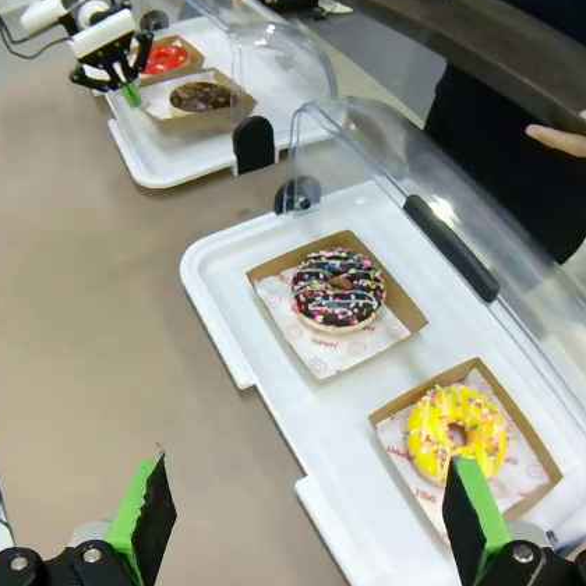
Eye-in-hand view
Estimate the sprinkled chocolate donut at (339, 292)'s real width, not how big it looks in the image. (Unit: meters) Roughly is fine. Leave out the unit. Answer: 0.09
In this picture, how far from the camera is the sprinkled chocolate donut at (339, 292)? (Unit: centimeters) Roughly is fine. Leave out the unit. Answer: 49
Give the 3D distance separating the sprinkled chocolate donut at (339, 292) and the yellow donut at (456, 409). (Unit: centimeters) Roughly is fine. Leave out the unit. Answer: 16
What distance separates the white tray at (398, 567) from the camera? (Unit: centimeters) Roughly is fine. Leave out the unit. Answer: 38
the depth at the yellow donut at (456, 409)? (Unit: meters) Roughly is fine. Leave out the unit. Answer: 0.43
